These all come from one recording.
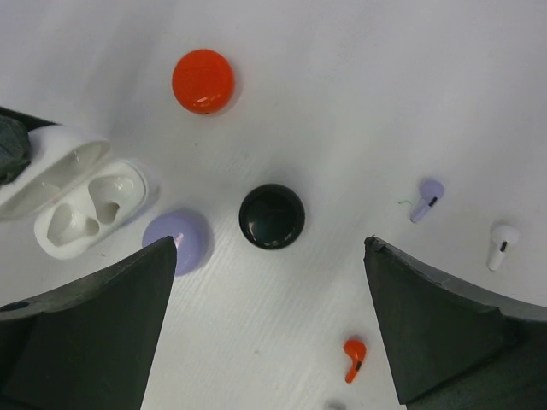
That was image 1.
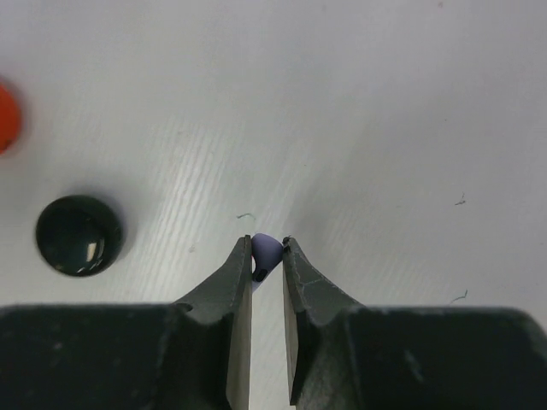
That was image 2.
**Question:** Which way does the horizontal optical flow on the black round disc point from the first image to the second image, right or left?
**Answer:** left

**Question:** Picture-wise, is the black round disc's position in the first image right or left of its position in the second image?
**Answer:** right

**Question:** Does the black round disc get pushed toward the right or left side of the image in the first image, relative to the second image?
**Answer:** right

